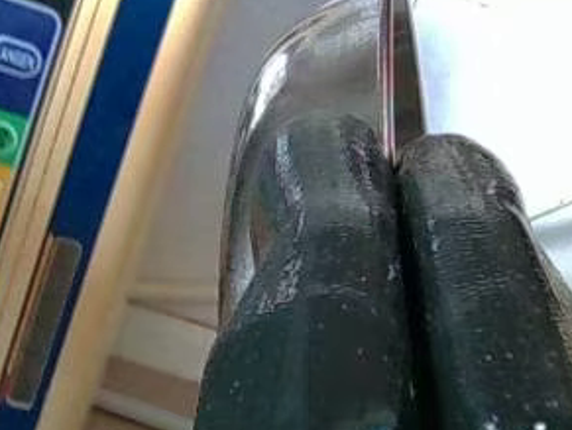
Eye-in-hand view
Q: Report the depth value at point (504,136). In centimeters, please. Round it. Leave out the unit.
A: 48
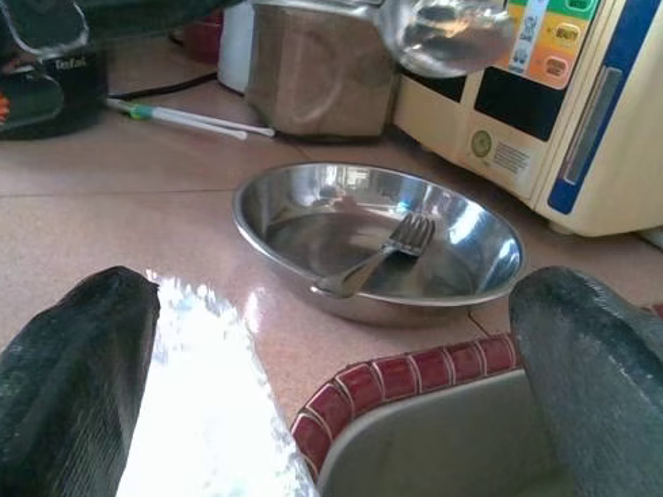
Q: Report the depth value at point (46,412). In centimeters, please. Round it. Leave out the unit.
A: 6
